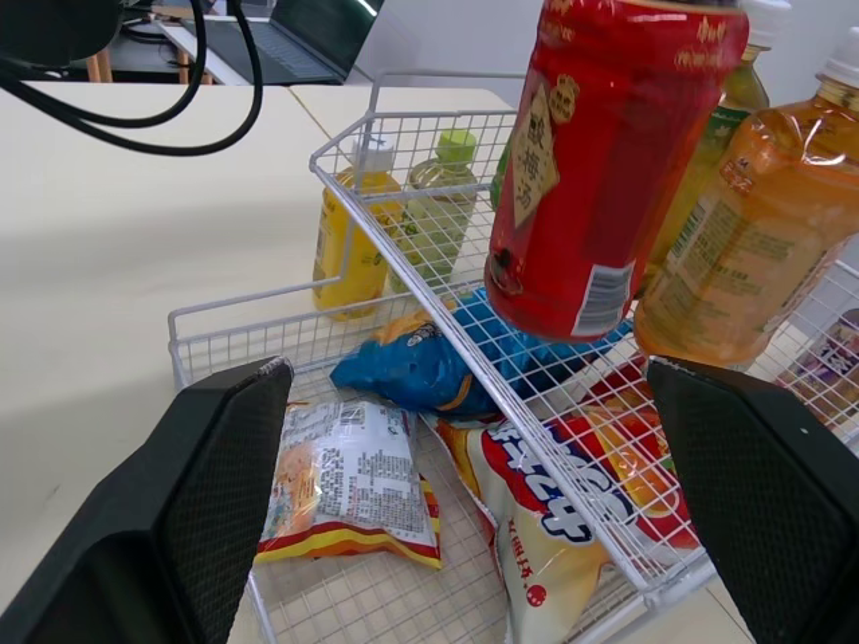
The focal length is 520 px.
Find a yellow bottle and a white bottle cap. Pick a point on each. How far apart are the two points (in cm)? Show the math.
Yellow bottle: pixel (773, 220), depth ≈ 20.2 cm
White bottle cap: pixel (842, 67), depth ≈ 18.2 cm
Offset in the image plane ≈ 5.2 cm
Depth offset = 20.2 - 18.2 = 2.0 cm
Straight-line distance = √(offset in the image plane² + depth offset²) = √(5.2² + 2.0²) = 5.6 cm
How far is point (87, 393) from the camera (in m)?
0.349
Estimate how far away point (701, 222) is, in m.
0.232
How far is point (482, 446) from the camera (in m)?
0.317
